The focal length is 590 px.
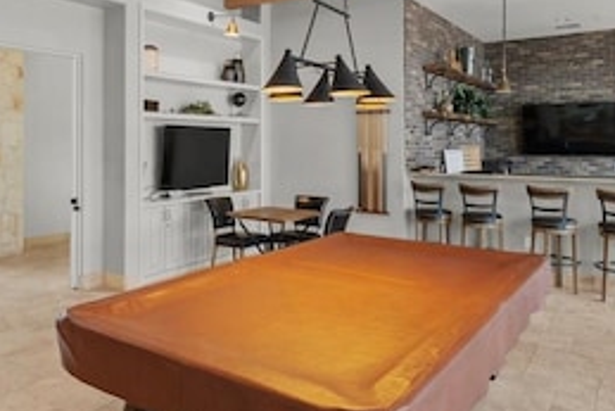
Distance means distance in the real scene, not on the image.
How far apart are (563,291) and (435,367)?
4.94m

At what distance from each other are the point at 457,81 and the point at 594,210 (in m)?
2.99

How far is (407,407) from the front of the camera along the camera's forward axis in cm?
163

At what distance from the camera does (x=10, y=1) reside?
480 cm

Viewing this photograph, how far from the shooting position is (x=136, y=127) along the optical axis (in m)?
5.73

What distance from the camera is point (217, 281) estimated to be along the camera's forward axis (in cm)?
286

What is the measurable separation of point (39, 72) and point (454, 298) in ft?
23.6

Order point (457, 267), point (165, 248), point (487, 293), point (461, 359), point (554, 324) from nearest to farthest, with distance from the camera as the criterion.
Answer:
point (461, 359)
point (487, 293)
point (457, 267)
point (554, 324)
point (165, 248)

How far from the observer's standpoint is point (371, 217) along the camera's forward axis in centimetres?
738

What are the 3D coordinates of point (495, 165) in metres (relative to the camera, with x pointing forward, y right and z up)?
(10.12, 2.93, 0.73)

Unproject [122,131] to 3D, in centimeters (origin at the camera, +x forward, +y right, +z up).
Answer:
(571, -190, 76)

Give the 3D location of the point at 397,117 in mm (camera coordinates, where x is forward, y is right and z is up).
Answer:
(7056, 992, 1069)

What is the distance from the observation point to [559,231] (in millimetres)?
6326

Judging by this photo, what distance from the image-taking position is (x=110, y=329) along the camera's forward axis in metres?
2.14

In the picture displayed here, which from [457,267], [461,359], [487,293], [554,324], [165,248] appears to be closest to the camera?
[461,359]

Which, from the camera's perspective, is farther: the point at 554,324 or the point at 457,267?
the point at 554,324

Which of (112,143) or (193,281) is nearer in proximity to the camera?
(193,281)

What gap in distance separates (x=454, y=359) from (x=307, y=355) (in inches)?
17.8

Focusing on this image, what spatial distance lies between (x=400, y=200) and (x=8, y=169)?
497cm

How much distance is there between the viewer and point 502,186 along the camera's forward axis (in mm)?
6898

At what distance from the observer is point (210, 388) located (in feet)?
6.08

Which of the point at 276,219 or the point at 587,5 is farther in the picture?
the point at 587,5

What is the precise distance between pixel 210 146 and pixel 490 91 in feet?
16.7
